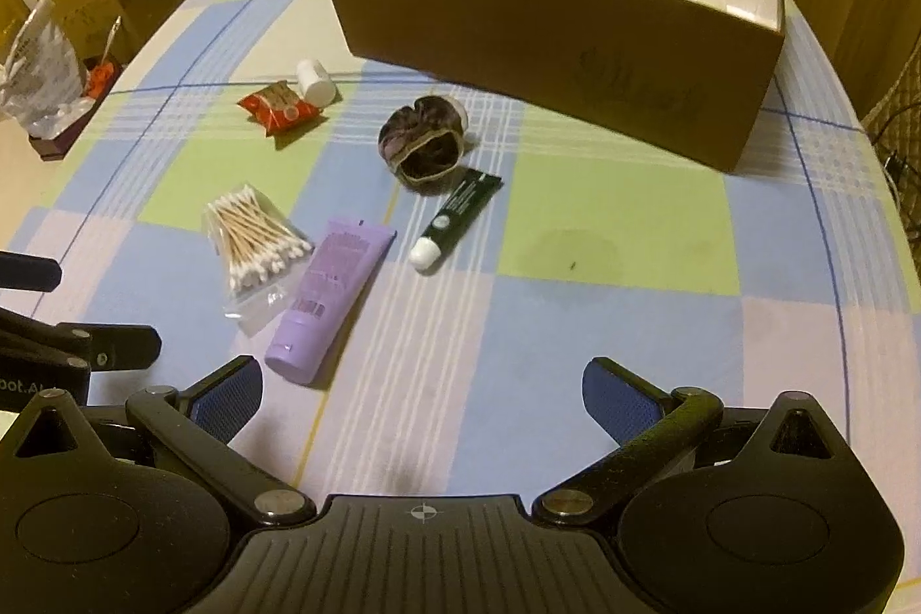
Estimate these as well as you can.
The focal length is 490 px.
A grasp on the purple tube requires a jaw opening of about 1.2 in.
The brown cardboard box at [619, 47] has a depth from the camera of 10.5 in.
